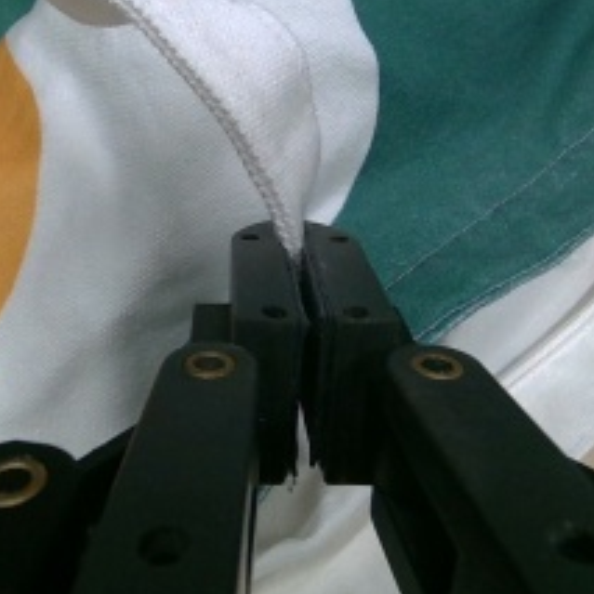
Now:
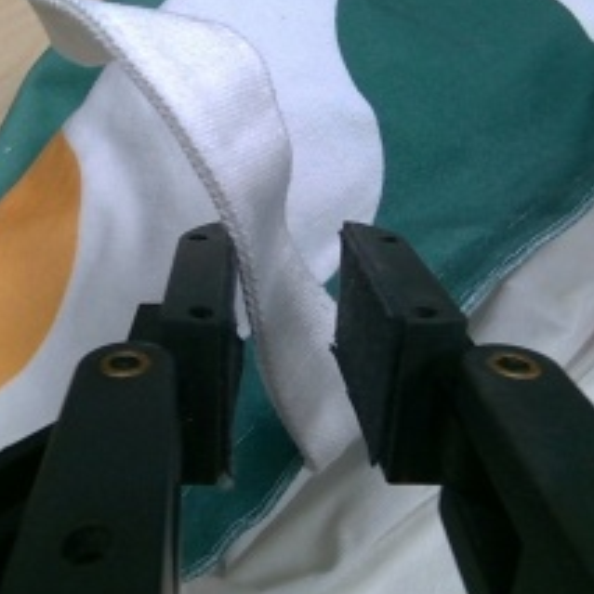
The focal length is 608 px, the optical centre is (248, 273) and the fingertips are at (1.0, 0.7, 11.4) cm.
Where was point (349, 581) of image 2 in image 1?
[325, 551]
